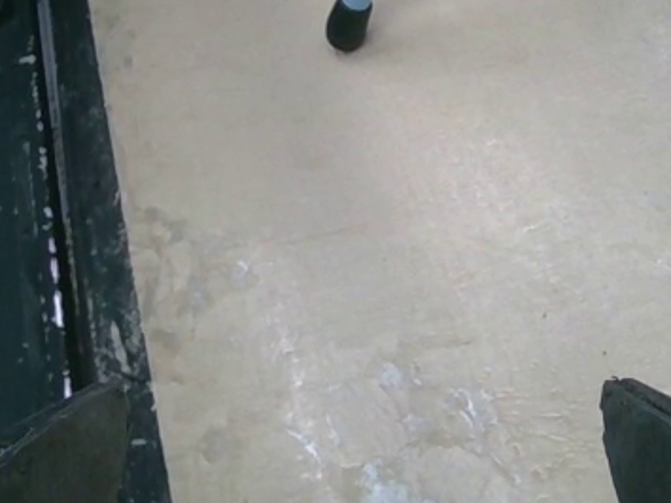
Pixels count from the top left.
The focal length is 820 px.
Estimate depth: the spot at pixel (x=184, y=396). Reply in plain English. The depth is 0.364 metres.
Estimate depth: the spot at pixel (x=412, y=502). Reply in plain English. The depth is 0.309 metres.
Estimate depth: the spot at pixel (x=412, y=473). Reply in plain English. The depth is 0.313 metres.
Estimate depth: the spot at pixel (x=140, y=176). Reply in plain English. The depth is 0.420 metres.
Estimate depth: the spot at pixel (x=152, y=224). Reply in plain English. The depth is 0.407 metres.
Estimate depth: the spot at pixel (x=314, y=409). Reply in plain English. The depth is 0.338 metres.
What's the range from the camera to the spot at pixel (x=310, y=17)? Reply in plain English. 0.416 metres or so.
Length of the straight line joining the spot at pixel (x=140, y=176) and the spot at pixel (x=310, y=17)? Reply in plain English. 0.119 metres
